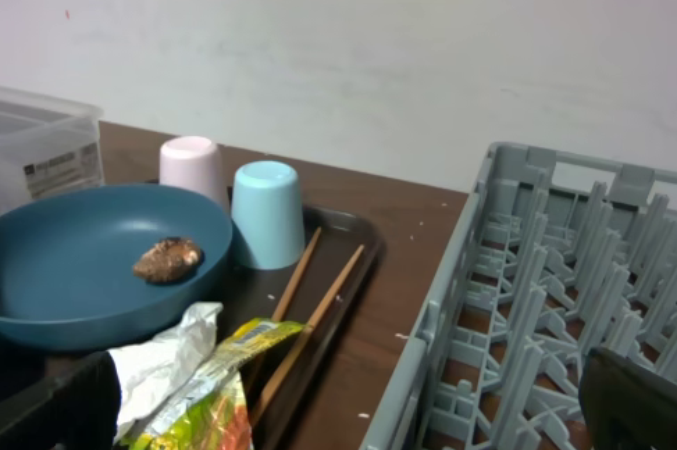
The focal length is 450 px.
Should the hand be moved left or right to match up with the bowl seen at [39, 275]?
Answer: The answer is left.
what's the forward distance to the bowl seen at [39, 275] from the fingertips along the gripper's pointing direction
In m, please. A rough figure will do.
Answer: The bowl seen at [39, 275] is 0.25 m ahead.
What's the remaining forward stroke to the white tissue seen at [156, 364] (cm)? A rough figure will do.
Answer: Roughly 13 cm ahead of the tips.
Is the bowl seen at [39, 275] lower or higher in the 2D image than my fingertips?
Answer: In the 2D image, the bowl seen at [39, 275] appears higher than the fingertips.
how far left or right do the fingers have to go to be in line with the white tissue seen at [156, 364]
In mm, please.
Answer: 116 mm to the left, roughly.
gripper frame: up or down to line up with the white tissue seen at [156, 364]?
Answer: You'd move down.
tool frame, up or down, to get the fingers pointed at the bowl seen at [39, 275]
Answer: Move the gripper down.
